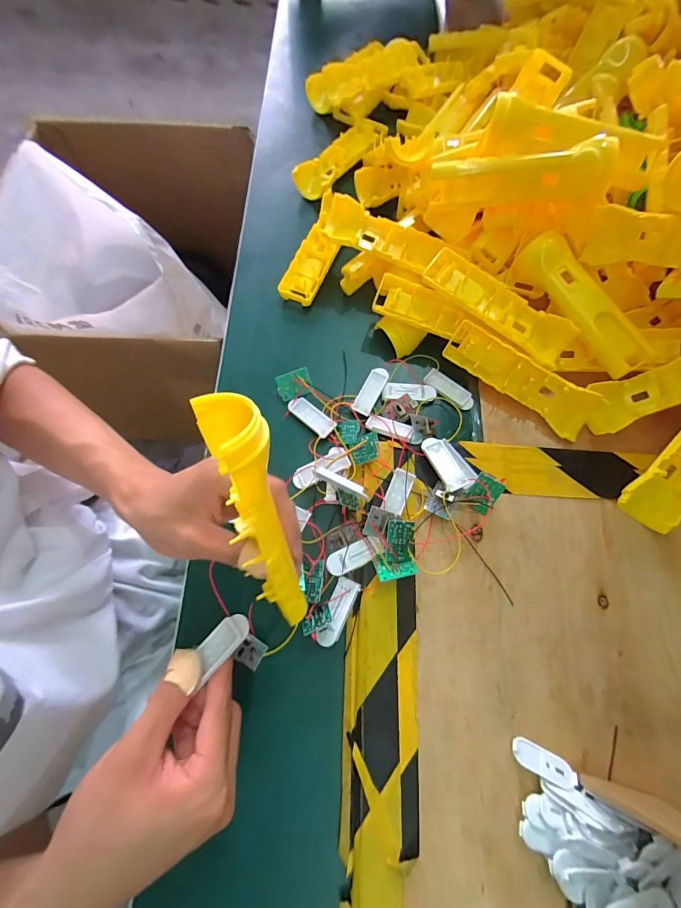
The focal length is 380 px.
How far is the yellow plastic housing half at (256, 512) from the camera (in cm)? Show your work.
Edges: (220, 392), (294, 627)
Real span ~ 13.9 cm
Span in pixels = sqrt((294 - 220)**2 + (627 - 392)**2) = 246 px
Distance = focal length * real span / span in pixels = 380 * 13.9 / 246 = 21.5 cm
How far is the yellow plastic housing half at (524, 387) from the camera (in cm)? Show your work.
Edges: (447, 343), (586, 422)
Real span ~ 16.6 cm
Span in pixels = sqrt((586 - 447)**2 + (422 - 343)**2) = 160 px
Distance = focal length * real span / span in pixels = 380 * 16.6 / 160 = 39.4 cm
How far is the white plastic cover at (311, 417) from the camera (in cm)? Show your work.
Edges: (291, 400), (330, 433)
Real span ~ 5.4 cm
Span in pixels = sqrt((330 - 291)**2 + (433 - 400)**2) = 51 px
Distance = focal length * real span / span in pixels = 380 * 5.4 / 51 = 40.2 cm
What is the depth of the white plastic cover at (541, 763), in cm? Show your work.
Edges: (511, 746), (579, 784)
Real span ~ 6.0 cm
Span in pixels = sqrt((579 - 511)**2 + (784 - 746)**2) = 78 px
Distance = focal length * real span / span in pixels = 380 * 6.0 / 78 = 29.2 cm
